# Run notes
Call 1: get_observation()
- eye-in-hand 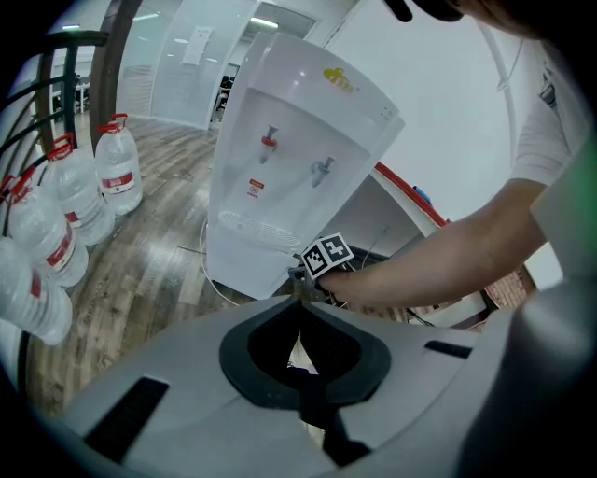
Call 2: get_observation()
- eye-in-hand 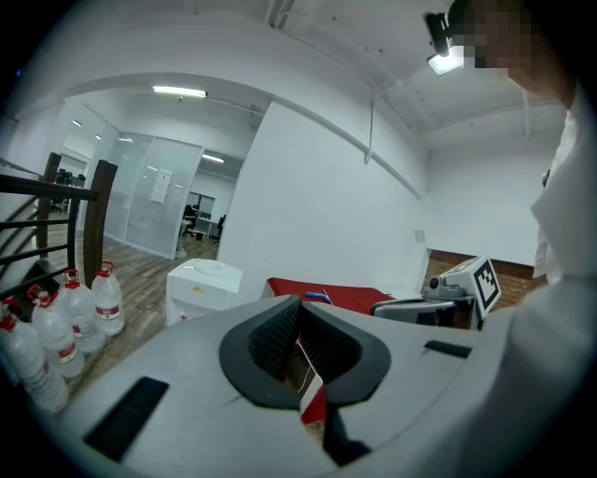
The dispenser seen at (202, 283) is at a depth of 47 centimetres.
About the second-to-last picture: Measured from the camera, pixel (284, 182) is 30 centimetres away.
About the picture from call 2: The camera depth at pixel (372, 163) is 132 centimetres.
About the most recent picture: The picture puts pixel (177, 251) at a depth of 259 centimetres.
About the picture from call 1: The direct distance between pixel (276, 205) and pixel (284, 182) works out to 7 centimetres.
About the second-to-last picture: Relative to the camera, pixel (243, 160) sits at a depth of 26 centimetres.
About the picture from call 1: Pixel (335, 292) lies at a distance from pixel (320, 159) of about 27 centimetres.
